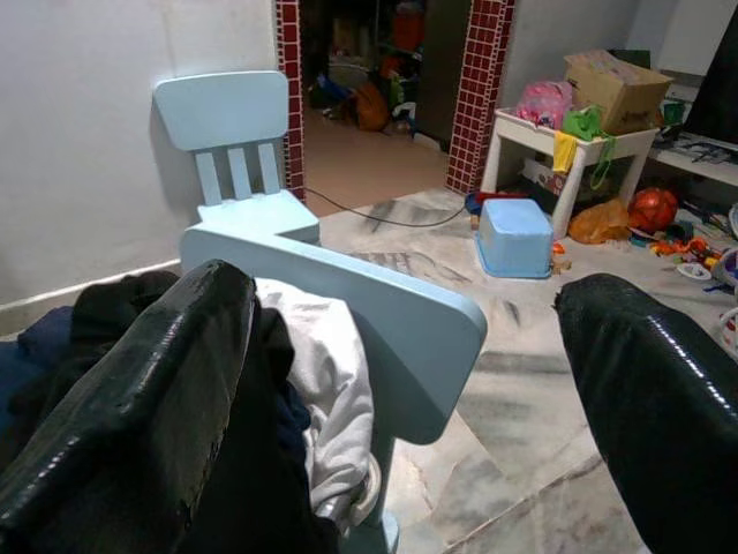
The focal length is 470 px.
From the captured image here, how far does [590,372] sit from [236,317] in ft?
0.221

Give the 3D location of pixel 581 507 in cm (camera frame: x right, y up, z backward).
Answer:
(45.0, -49.0, -95.6)

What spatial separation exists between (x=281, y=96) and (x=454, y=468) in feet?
3.615

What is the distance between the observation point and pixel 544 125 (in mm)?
1810

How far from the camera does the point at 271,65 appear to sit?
1.371 m

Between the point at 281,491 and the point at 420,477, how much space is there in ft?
2.744

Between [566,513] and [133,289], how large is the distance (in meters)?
0.975

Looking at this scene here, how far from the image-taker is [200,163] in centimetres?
133.7

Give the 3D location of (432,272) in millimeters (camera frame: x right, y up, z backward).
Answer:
(238, -5, -1645)

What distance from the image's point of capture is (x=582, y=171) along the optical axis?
68.38 inches

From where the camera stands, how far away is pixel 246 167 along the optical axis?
4.605 ft

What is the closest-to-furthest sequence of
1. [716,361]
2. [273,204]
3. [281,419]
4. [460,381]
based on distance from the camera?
[716,361] → [281,419] → [460,381] → [273,204]

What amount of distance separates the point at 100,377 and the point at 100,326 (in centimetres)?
29.7

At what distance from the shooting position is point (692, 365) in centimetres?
6.5

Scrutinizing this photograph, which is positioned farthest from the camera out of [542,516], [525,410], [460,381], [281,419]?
[525,410]

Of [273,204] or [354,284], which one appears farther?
[273,204]

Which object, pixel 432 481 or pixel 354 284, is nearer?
pixel 354 284

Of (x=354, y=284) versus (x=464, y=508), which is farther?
(x=464, y=508)

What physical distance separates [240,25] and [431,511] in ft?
4.295

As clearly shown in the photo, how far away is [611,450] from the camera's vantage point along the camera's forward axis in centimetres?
8.1

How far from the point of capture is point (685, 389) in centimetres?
6.4

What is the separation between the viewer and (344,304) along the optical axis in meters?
0.470

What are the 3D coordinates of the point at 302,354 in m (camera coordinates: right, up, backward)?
(-0.059, -0.078, -0.434)
